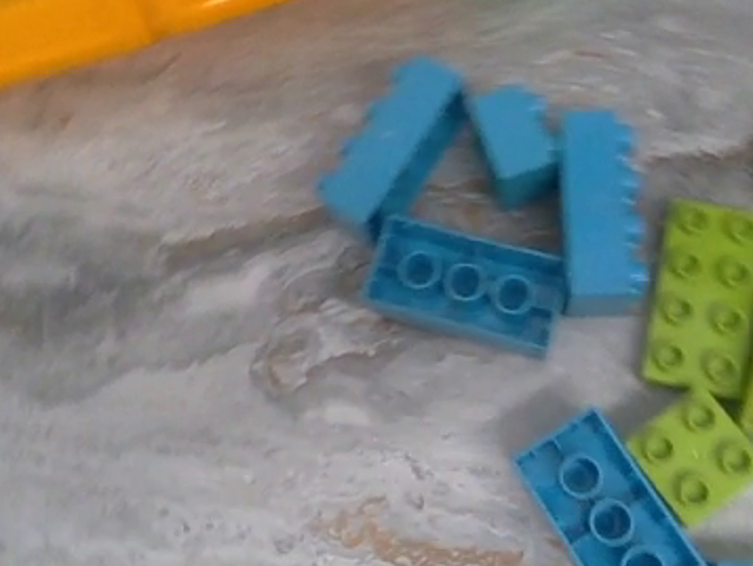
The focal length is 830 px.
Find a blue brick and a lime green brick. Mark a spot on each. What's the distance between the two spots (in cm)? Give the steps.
Blue brick: at (627, 545), depth ≈ 25.1 cm
Lime green brick: at (711, 260), depth ≈ 27.7 cm
Gap across the image ≈ 9.4 cm
Depth gap = 27.7 − 25.1 = 2.6 cm
Total distance = √(gap across the image² + depth gap²) = √(9.4² + 2.6²) = 9.8 cm
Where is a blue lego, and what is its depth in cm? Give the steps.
Pixel: (441, 279)
Edges: (374, 261), (559, 310)
Size in the image = √((559 − 374)² + (310 − 261)²) = 191 px
True size ≈ 6.4 cm
Distance from the camera = focal length × true size / size in the image = 830 × 6.4 / 191 = 27.8 cm
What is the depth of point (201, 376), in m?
0.303
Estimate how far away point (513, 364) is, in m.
0.287
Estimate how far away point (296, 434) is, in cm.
29.2
